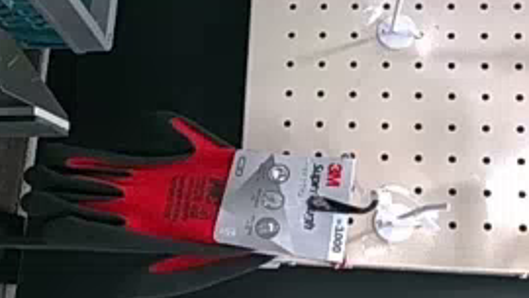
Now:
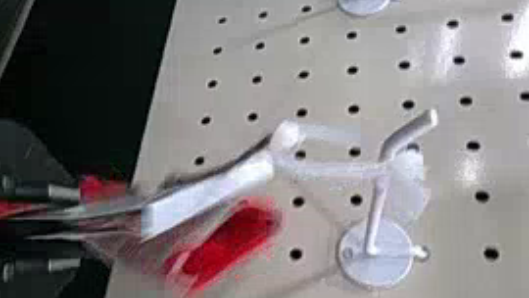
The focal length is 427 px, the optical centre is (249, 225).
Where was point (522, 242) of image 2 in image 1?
[469, 219]
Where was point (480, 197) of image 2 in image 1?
[451, 192]
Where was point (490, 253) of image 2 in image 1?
[452, 225]
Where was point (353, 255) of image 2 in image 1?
[382, 223]
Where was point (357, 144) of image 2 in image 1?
[386, 152]
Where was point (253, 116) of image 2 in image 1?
[319, 123]
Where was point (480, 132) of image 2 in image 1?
[457, 150]
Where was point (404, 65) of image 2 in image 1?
[418, 94]
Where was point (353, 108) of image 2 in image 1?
[384, 124]
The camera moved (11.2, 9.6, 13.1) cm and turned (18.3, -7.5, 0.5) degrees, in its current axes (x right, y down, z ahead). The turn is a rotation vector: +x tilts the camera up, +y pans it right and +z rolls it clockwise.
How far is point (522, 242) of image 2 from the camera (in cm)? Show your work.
Match in image 1: (469, 219)
Lens distortion: small
Without the rotation = (469, 219) rotated by (-18.3, 7.5, -0.5) degrees = (560, 363)
Parallax in y = 363 - 242 = 121 px
Pixels from centre = 363 - 225 = 138 px
Depth = (focal length * move down - pixels from centre * move ahead) / parallax = (427 * 9.6 - 138 * 13.1) / 121 = (4099.2 - 1807.8) / 121 = 2291.4 / 121 = 18.9 cm
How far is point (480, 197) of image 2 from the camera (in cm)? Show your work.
Match in image 1: (451, 192)
Lens distortion: small
Without the rotation = (451, 192) rotated by (-18.3, 7.5, -0.5) degrees = (532, 331)
Parallax in y = 331 - 197 = 134 px
Pixels from centre = 331 - 225 = 106 px
Depth = (focal length * move down - pixels from centre * move ahead) / parallax = (427 * 9.6 - 106 * 13.1) / 134 = (4099.2 - 1388.6) / 134 = 2710.6 / 134 = 20.2 cm
